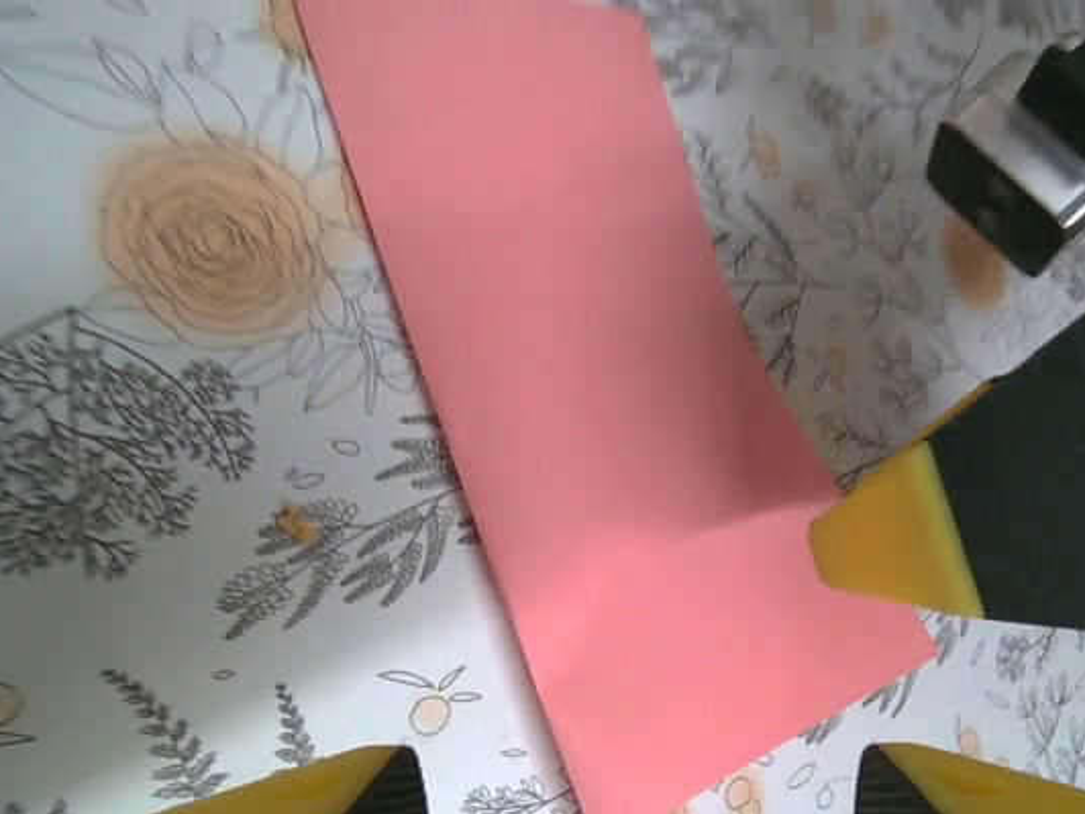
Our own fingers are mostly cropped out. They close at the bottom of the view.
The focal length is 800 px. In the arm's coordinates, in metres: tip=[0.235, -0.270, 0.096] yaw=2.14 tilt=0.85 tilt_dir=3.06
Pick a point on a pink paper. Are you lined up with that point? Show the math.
Pink paper: at (647, 484)
Spot straight below the gripper: (406, 724)
Error right in the picture ~ 0.059 m
Error up in the picture ~ 0.055 m
Picture right, in the arm's axes = (cos(yaw), sin(yaw)) = (cos(2.14), sin(2.14)) = (-0.539, 0.842)
Picture up, in the arm's axes = (-sin(yaw), cos(yaw)) = (-0.842, -0.539)
Move = error right * picture right + error up * picture up = 0.059 * (-0.539, 0.842) + 0.055 * (-0.842, -0.539) = (-0.078, 0.020) m
New position = tip + move = (0.235, -0.270) + (-0.078, 0.020) = (0.157, -0.250) m
Distance to move = sqrt((-0.078)**2 + 0.020**2) = 0.081 m
Lined up (within 0.02 m)? 0.081 >= 0.02, so no
